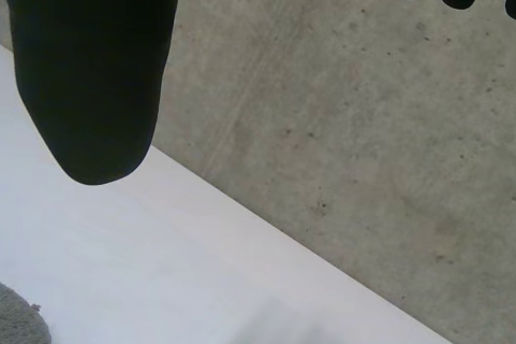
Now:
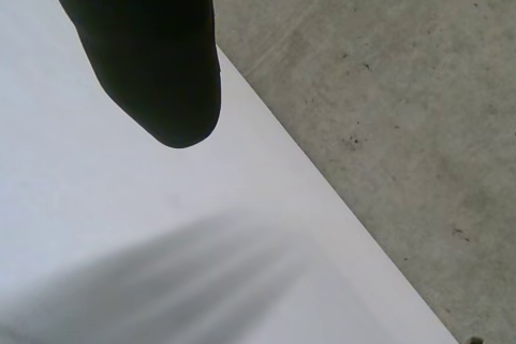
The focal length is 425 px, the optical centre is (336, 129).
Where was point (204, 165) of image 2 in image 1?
[189, 300]
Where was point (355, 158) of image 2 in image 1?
[328, 221]
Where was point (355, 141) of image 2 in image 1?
[323, 205]
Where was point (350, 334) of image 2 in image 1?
out of view
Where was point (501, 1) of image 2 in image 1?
[410, 44]
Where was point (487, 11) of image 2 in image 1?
[400, 56]
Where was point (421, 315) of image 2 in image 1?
out of view
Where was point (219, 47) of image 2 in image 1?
[170, 157]
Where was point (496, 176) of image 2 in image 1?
[456, 199]
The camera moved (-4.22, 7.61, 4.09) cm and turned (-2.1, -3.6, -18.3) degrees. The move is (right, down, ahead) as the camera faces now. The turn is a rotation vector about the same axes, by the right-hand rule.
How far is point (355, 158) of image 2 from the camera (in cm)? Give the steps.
Match in image 1: (328, 221)
Lens distortion: small
Without the rotation = (328, 221) rotated by (2.1, 3.6, 18.3) degrees = (328, 202)
Disparity in y = 202 - 158 = 44 px
Pixels from centre = 202 - 129 = 73 px
Depth = (focal length * move down - pixels from centre * move ahead) / disparity = (425 * 7.61 - 73 * 4.09) / 44 = (3234.25 - 298.57) / 44 = 2935.68 / 44 = 66.7 cm
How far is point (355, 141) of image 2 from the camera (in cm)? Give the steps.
Match in image 1: (323, 205)
Lens distortion: small
Without the rotation = (323, 205) rotated by (2.1, 3.6, 18.3) degrees = (329, 186)
Disparity in y = 186 - 141 = 45 px
Pixels from centre = 186 - 129 = 57 px
Depth = (focal length * move down - pixels from centre * move ahead) / disparity = (425 * 7.61 - 57 * 4.09) / 45 = (3234.25 - 233.13) / 45 = 3001.12 / 45 = 66.7 cm
